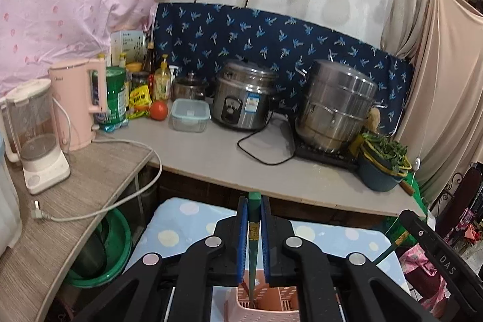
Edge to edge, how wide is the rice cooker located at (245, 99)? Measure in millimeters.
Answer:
226 millimeters.
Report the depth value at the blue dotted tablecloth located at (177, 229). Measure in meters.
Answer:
0.42 meters.
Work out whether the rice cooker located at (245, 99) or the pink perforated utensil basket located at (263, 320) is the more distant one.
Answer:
The rice cooker.
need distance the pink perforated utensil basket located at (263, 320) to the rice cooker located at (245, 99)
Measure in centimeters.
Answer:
69 centimeters.
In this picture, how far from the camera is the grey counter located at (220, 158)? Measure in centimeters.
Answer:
63 centimeters.
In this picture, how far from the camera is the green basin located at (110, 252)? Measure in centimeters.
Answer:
50 centimeters.
